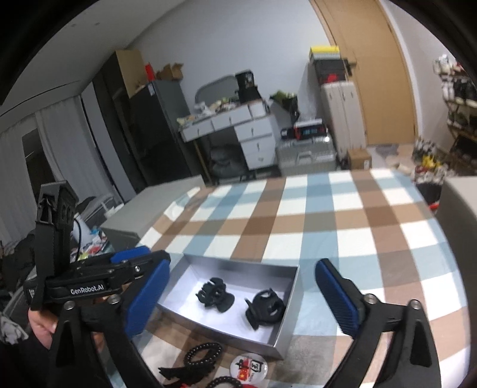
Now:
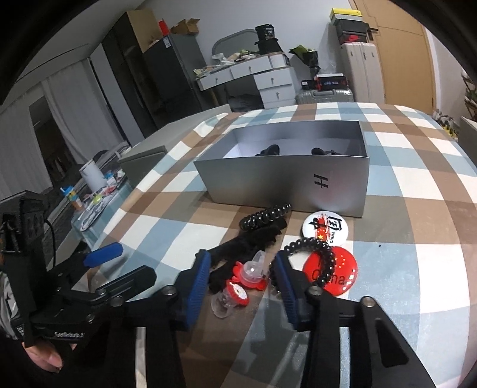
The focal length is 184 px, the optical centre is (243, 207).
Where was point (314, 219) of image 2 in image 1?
[241, 361]
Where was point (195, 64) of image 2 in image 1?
[179, 111]
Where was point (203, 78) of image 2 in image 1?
[186, 129]
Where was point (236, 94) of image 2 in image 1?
[219, 143]
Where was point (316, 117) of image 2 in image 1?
[278, 209]
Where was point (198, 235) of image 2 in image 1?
[161, 350]
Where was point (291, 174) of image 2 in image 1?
[217, 335]
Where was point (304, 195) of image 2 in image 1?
[232, 344]
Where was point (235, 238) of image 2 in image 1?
[182, 367]
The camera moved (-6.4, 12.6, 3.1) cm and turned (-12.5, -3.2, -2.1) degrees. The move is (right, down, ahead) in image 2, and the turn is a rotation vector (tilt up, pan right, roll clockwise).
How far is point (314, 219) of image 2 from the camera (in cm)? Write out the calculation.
Match in image 1: (241, 361)
Lens distortion: too large to triangulate
Estimated depth ≈ 15.9 cm
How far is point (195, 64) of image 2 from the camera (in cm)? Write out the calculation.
Match in image 1: (179, 111)
Lens distortion: too large to triangulate
Estimated depth ≈ 161.2 cm
